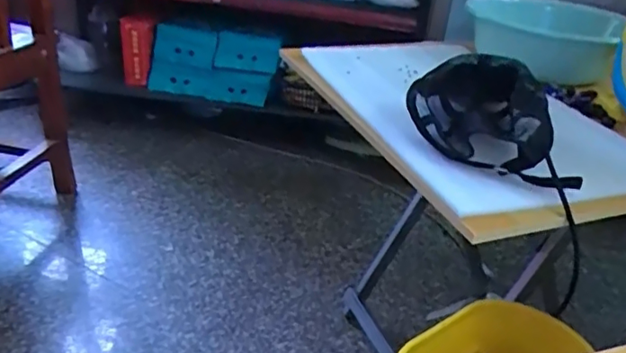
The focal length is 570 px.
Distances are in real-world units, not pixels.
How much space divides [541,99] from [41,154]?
1150 mm

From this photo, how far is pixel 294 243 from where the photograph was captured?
1.417m

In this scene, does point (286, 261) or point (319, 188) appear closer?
point (286, 261)

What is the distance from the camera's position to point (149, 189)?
1.566m

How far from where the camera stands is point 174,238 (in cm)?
135.7

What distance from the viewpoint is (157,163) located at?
165.6 cm

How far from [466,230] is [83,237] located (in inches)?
40.53

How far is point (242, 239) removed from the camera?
141.5 cm

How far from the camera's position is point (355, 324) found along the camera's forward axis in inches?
45.26

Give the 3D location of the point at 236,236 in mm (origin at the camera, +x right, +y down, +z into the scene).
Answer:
(-190, 150, 1418)

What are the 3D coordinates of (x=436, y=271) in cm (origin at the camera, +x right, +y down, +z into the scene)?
(30.6, 23.5, 140.3)

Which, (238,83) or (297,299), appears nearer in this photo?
(297,299)

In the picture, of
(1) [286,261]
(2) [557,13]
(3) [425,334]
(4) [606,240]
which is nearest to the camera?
(3) [425,334]

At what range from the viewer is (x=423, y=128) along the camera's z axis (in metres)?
0.666

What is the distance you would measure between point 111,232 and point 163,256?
0.537ft

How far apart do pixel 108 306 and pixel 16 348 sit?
17.7 cm

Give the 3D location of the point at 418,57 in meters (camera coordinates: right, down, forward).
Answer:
(0.181, -0.204, 0.970)

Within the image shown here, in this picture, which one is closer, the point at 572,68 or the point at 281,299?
the point at 572,68

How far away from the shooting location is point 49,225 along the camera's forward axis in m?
1.340

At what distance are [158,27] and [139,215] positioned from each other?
0.519 m

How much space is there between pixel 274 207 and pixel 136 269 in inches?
17.33

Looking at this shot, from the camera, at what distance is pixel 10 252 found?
126.6 cm

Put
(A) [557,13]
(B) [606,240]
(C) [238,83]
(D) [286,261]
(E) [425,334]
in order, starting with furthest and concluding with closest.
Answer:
(C) [238,83] → (B) [606,240] → (D) [286,261] → (A) [557,13] → (E) [425,334]
